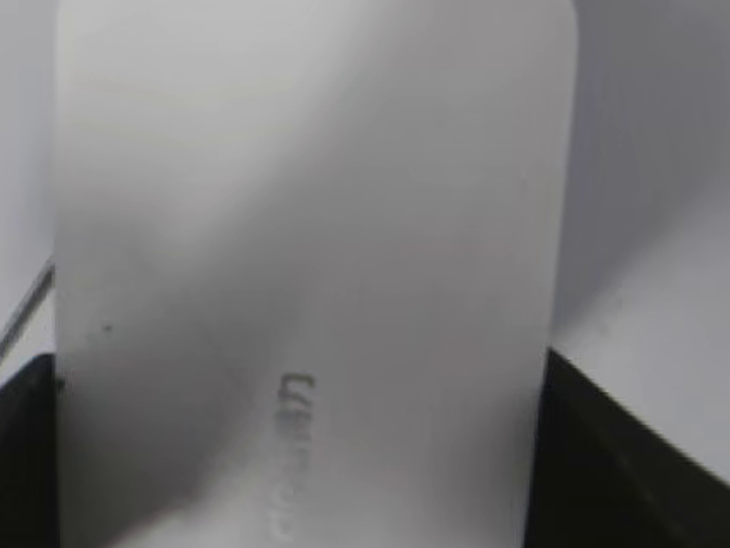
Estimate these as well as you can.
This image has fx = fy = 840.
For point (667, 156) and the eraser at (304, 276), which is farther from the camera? point (667, 156)
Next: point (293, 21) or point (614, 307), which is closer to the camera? point (293, 21)
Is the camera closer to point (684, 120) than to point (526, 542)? Nope
